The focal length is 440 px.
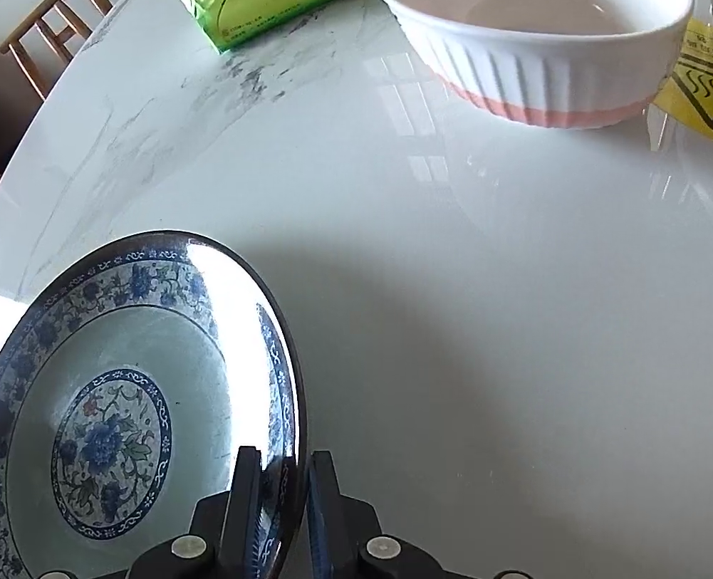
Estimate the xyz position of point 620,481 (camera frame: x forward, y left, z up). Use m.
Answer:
(0.102, -0.079, -0.050)

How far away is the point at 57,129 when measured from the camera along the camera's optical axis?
0.33 m

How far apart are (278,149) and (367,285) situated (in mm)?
86

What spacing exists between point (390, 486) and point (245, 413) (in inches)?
2.11

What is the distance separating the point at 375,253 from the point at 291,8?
0.18 meters

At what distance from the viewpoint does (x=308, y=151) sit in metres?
0.19

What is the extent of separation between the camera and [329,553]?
7.1 cm

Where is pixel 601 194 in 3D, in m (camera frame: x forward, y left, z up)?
(0.136, -0.088, 0.036)

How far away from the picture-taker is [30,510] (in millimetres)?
146

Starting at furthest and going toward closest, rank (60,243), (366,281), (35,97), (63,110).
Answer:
(35,97), (63,110), (60,243), (366,281)

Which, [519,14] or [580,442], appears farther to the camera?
[519,14]

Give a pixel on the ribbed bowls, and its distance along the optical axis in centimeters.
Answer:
(538, 17), 15.9 centimeters

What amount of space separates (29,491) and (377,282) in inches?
7.50

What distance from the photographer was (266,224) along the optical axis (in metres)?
0.18

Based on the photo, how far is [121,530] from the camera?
138 millimetres

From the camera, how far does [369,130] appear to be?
0.18 m

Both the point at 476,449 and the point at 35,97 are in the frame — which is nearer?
the point at 476,449

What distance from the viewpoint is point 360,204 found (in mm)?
167
